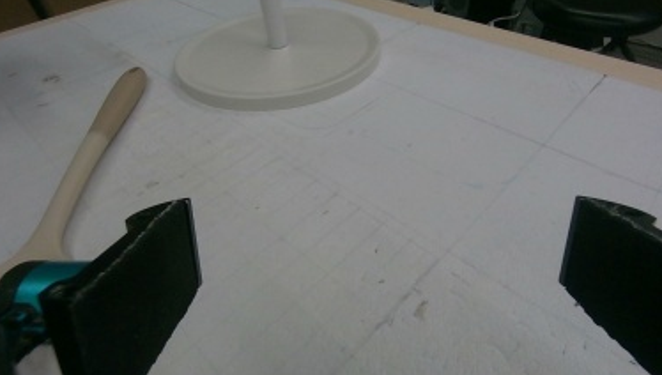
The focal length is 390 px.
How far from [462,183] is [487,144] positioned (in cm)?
4.8

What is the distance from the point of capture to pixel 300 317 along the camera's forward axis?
189mm

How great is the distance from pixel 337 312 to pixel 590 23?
3.600 feet

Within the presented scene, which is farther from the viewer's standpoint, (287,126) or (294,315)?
(287,126)

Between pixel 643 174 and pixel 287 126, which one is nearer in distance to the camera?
pixel 643 174

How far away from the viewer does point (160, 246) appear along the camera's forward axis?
76 millimetres

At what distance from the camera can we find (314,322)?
0.186m

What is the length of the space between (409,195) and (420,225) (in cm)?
2.6

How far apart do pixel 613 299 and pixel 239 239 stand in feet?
0.624

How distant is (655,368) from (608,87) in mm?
330

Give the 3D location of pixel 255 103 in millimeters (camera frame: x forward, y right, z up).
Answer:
(326, -63, 70)

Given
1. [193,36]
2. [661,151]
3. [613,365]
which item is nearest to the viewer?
[613,365]

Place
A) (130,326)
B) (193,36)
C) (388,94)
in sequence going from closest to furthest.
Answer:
(130,326), (388,94), (193,36)

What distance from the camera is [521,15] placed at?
1537 mm

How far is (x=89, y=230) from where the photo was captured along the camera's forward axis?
0.794 feet

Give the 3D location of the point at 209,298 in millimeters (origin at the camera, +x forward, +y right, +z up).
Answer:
(201, -63, -58)

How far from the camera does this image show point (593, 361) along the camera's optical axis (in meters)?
0.163

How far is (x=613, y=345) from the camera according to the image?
0.548 feet

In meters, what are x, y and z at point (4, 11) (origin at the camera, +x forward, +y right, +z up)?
(1.513, -1.257, 0.678)

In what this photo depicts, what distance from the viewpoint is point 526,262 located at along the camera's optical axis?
7.92 inches

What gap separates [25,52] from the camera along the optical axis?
459mm

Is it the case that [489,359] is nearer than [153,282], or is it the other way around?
[153,282]

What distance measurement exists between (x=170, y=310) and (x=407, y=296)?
0.452 ft
